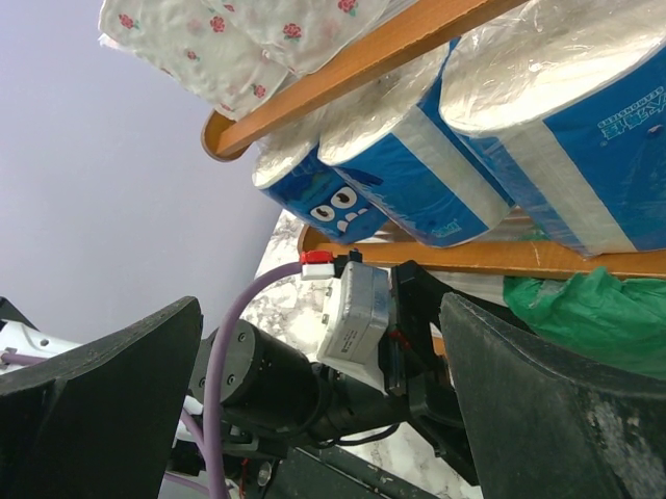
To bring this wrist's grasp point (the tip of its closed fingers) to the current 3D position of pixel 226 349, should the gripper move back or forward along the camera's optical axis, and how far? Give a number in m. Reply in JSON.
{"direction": "forward", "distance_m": 0.095}

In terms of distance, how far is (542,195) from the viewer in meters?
0.172

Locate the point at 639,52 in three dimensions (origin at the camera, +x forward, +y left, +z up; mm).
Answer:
(120, -90, 59)

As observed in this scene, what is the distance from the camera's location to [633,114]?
0.132 metres

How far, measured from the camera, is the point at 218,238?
0.933m

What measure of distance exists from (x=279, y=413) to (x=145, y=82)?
0.847 metres

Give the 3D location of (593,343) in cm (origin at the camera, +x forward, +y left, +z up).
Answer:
(22.7, -14.5, -5.2)

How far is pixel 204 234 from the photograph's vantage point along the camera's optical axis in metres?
0.915

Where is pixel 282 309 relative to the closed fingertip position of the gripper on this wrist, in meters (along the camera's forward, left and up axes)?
(0.602, 0.092, -0.086)

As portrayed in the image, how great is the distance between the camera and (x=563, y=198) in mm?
169

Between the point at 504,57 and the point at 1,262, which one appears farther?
the point at 1,262

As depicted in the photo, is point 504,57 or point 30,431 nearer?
point 30,431

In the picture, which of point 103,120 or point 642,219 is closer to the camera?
point 642,219

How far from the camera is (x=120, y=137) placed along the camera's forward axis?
82.4cm

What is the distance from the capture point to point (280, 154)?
1.053ft

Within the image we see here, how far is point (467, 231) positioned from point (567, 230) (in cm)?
7.7

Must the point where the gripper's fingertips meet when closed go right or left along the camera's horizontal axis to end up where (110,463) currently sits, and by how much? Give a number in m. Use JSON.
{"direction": "left", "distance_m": 0.044}

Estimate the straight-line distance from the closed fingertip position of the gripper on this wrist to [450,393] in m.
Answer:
0.113

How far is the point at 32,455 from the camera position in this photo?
6.7cm

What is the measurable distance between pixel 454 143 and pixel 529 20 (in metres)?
0.072

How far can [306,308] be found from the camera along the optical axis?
69.2 centimetres

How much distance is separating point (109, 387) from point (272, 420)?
0.620ft

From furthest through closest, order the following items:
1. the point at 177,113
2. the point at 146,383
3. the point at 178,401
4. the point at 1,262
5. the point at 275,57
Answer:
the point at 177,113 > the point at 1,262 > the point at 275,57 > the point at 178,401 > the point at 146,383

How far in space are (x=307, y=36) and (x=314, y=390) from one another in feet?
0.708

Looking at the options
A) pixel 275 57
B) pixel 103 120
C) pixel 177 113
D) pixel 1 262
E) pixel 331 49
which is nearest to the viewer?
pixel 331 49

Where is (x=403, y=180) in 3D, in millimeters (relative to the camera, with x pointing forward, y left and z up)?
(237, -39, 41)

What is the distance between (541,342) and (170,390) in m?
0.102
